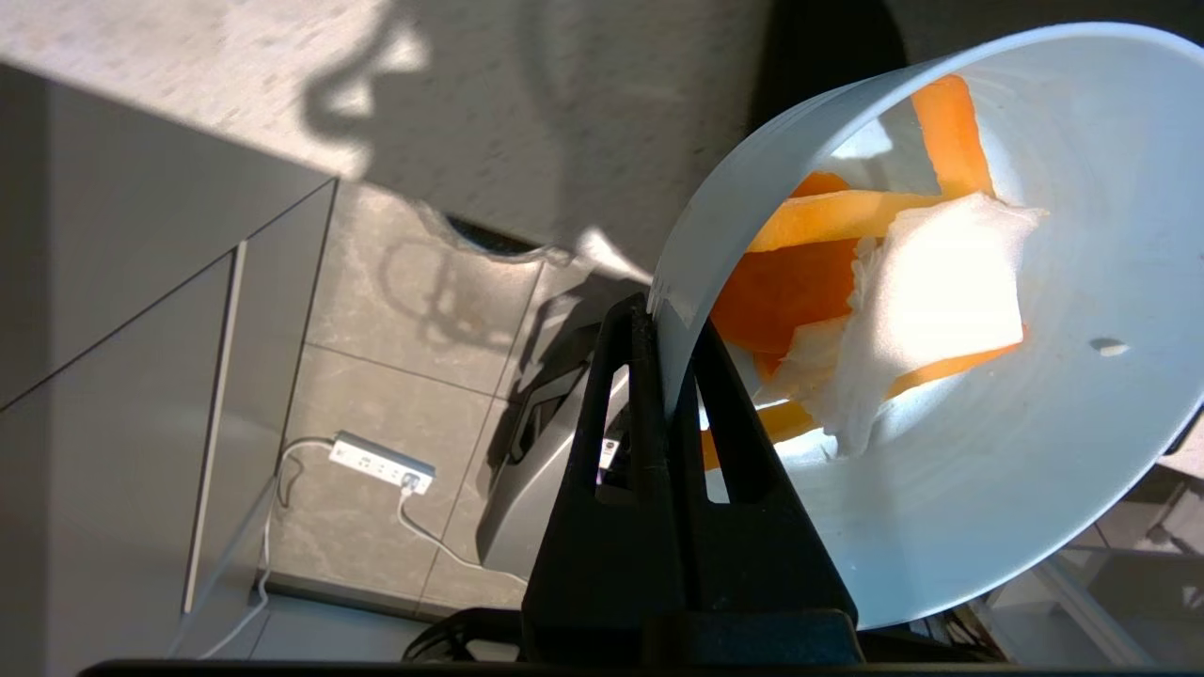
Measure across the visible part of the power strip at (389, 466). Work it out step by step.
Real size ~ 21.2 cm
Edge pixels: (333, 444), (431, 482)
Apparent size = sqrt((431 - 333)**2 + (482 - 444)**2) = 105 px
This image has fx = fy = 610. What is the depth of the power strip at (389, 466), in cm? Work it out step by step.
Distance = focal length * real size / apparent size = 610 * 21.2 / 105 = 123.2 cm
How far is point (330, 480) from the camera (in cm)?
130.6
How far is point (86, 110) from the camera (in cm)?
33.8
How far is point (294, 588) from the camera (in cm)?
144.4
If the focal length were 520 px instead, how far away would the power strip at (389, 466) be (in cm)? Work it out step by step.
Distance = focal length * real size / apparent size = 520 * 21.2 / 105 = 105.0 cm
